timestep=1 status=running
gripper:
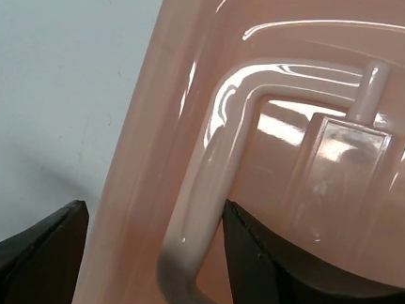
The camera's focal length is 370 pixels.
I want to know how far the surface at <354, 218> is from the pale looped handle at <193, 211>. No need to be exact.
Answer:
My estimate is 60mm.
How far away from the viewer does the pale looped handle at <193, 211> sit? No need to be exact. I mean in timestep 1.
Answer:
The depth is 146mm.
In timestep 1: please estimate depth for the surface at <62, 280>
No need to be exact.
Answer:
It's 112mm away.
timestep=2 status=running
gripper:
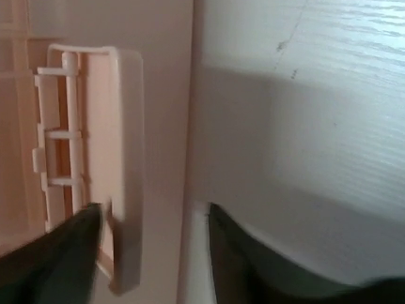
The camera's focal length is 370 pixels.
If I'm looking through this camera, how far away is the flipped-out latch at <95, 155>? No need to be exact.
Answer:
Roughly 141mm.
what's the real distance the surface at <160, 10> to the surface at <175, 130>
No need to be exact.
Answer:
Estimated: 68mm.
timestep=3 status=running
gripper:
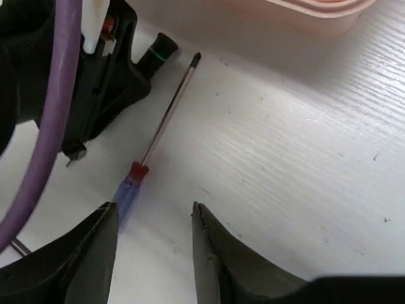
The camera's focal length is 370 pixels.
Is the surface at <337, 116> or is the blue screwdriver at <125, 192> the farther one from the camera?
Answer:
The blue screwdriver at <125, 192> is more distant.
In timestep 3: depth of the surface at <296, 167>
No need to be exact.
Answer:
Its depth is about 263mm.
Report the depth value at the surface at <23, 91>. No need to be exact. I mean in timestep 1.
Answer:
I'd estimate 478mm.
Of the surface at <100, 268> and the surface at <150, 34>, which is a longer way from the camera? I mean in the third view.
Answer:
The surface at <150, 34> is more distant.
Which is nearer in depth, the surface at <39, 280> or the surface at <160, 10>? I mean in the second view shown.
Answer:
Going with the surface at <39, 280>.
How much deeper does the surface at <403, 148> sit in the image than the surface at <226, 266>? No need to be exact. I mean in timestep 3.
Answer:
Looks like 159mm.
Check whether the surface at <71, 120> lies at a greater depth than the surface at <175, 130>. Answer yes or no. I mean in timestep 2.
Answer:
No.
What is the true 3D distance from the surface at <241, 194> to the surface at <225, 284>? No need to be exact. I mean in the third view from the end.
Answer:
Estimated: 36mm.
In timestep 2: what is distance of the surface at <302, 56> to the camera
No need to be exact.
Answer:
I'd estimate 178mm.
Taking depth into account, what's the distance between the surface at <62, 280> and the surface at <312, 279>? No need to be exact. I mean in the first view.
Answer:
Roughly 78mm in a straight line.
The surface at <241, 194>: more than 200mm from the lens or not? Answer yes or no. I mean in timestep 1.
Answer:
No.
